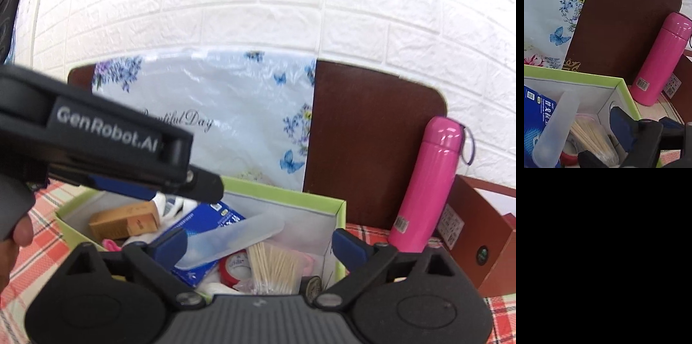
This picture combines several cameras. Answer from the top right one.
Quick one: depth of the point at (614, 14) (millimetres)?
Approx. 375 mm.
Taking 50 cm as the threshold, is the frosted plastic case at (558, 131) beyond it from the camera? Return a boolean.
False
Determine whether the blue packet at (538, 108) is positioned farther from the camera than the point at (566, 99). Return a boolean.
False
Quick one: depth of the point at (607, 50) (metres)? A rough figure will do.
Approx. 0.42 m.
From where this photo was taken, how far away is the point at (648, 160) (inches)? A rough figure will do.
Approx. 3 in.
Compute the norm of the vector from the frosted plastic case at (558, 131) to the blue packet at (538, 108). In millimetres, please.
Approx. 37 mm.
